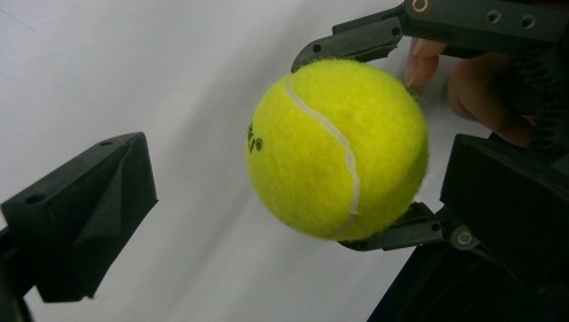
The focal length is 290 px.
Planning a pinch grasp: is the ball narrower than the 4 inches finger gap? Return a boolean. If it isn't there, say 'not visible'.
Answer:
True
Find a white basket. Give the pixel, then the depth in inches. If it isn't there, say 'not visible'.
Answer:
not visible
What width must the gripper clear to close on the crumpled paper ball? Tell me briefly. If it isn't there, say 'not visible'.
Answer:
not visible
